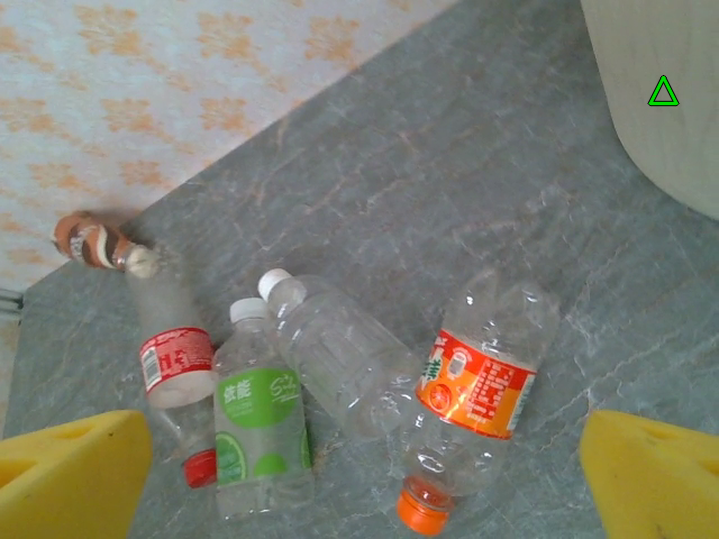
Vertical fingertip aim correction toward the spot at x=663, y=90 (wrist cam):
up
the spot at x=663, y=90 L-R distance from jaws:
0.12 m to the right
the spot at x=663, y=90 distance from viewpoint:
0.17 m
